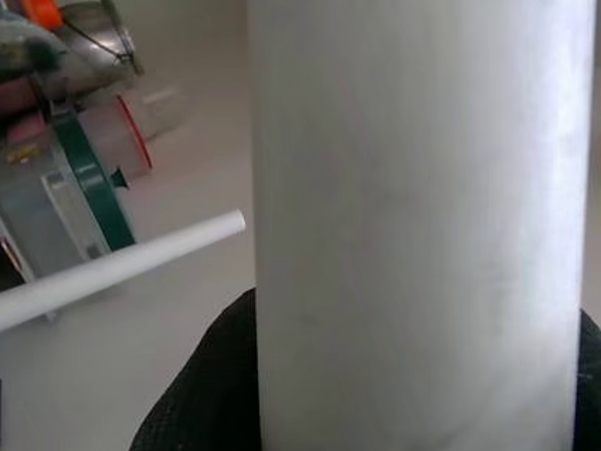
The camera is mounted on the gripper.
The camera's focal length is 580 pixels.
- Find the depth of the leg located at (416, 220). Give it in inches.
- 2.1 inches
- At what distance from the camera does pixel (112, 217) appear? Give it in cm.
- 101.6 centimeters
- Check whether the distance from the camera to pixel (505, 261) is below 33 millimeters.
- no
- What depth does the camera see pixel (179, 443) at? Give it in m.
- 0.061 meters
